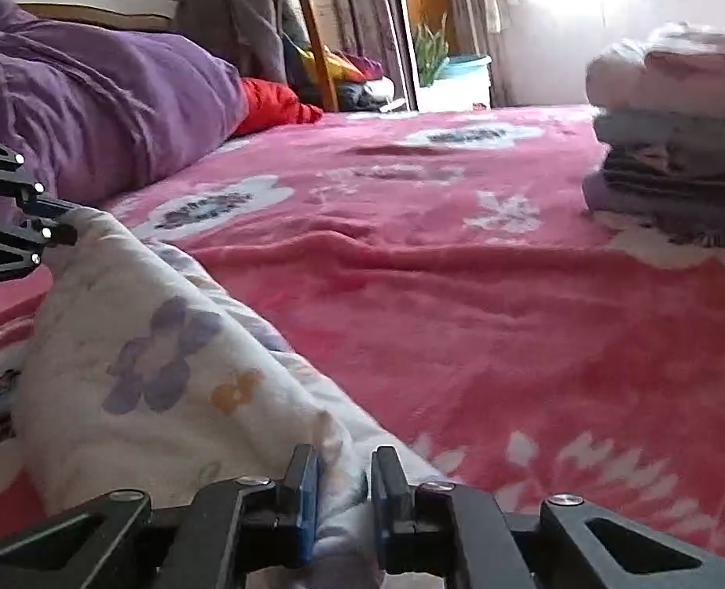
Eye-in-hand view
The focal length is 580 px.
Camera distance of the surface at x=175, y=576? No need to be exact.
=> 6cm
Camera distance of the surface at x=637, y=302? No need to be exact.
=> 32cm
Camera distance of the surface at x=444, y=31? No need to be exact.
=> 280cm
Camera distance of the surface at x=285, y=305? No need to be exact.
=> 40cm
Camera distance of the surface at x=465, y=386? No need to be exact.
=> 28cm
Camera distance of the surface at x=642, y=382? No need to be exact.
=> 26cm
